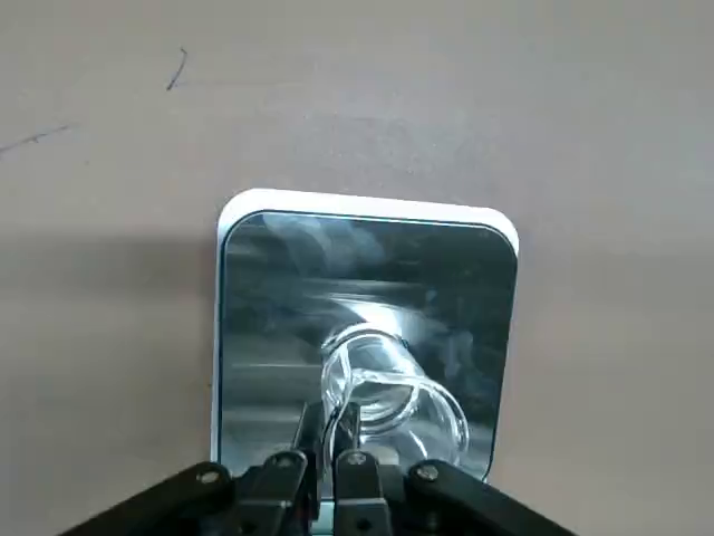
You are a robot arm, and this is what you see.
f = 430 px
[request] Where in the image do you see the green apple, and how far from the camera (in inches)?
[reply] Green apple not found
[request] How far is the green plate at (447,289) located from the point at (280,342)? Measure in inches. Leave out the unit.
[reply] Not visible
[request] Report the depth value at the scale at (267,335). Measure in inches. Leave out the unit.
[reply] 7.8
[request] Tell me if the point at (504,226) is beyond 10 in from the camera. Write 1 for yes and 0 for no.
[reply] 0
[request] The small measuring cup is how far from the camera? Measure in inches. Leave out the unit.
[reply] 8.0
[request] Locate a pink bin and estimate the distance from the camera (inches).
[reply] Not in the image
